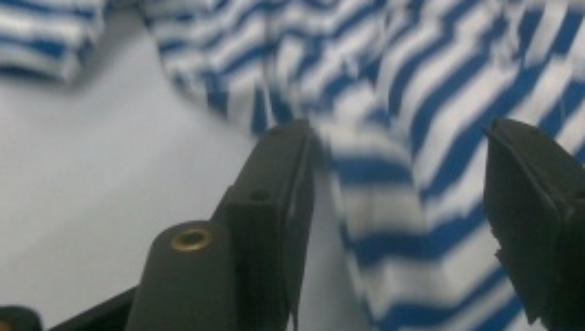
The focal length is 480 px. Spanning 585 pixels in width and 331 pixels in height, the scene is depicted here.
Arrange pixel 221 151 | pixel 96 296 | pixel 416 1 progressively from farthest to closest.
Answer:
pixel 416 1
pixel 221 151
pixel 96 296

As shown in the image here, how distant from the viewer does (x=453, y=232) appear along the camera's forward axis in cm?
15.9

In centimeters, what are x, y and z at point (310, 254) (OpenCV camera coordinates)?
(0.6, 2.9, 15.8)

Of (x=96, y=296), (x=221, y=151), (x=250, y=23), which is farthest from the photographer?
(x=250, y=23)

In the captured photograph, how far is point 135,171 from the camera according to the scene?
167 millimetres

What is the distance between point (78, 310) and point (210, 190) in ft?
0.163

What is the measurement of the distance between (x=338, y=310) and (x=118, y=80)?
115 millimetres

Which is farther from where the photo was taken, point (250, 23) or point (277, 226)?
point (250, 23)

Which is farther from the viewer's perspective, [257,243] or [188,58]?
[188,58]

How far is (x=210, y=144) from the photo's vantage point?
0.174m

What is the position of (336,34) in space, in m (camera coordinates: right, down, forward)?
(0.020, -0.059, 0.210)

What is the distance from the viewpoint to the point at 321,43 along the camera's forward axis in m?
0.205

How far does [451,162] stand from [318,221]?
0.174 ft

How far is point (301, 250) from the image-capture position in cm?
8.6

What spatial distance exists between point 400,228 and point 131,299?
0.099m

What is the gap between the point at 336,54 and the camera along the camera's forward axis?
200 mm

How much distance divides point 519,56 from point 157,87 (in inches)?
6.49

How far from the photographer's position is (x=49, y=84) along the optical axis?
0.180 m

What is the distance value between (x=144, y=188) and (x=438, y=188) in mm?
99

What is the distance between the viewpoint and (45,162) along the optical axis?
165 millimetres

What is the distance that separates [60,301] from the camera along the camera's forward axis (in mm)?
144

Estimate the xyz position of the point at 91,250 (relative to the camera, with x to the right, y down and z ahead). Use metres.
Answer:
(-0.058, 0.025, 0.152)
